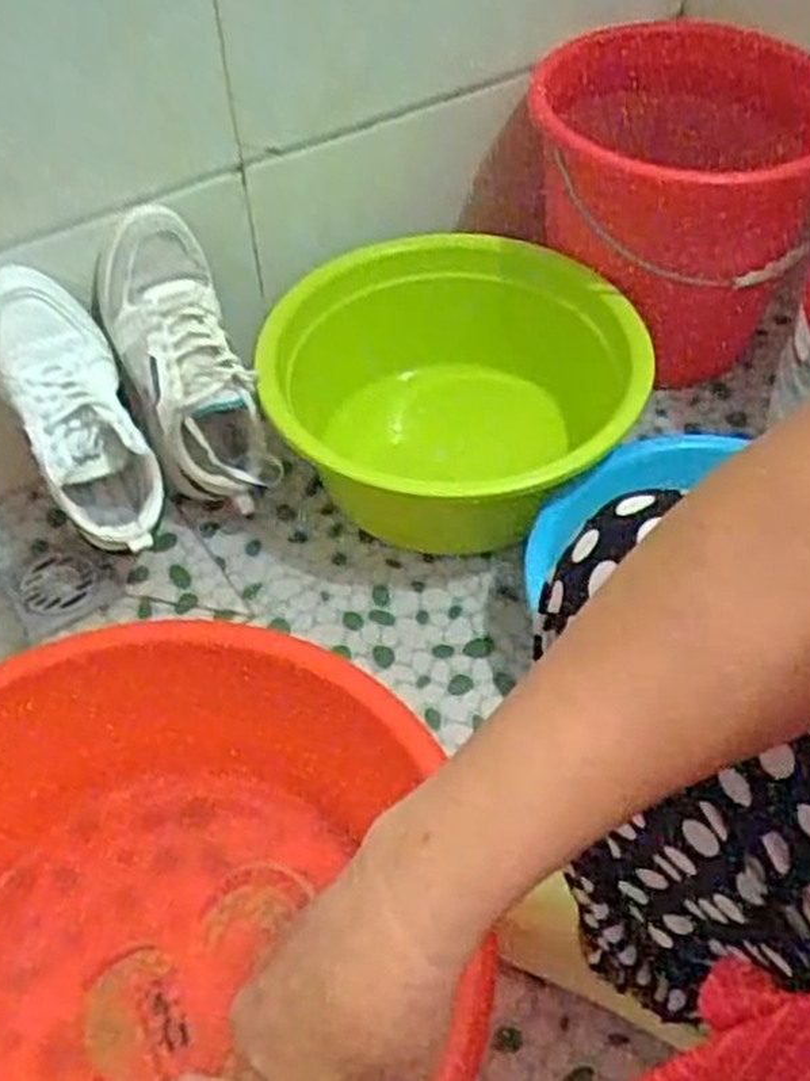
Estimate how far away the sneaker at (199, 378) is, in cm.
97.8
